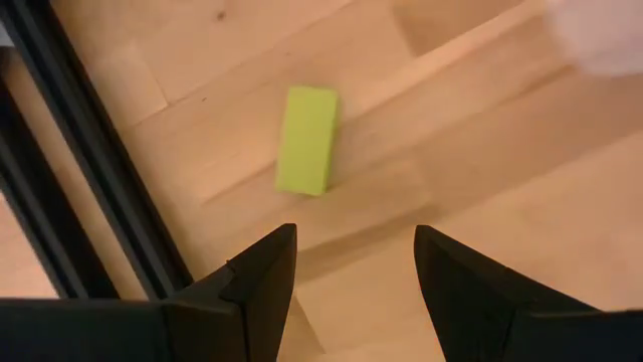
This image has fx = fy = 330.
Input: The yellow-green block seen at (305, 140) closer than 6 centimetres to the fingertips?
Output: nope
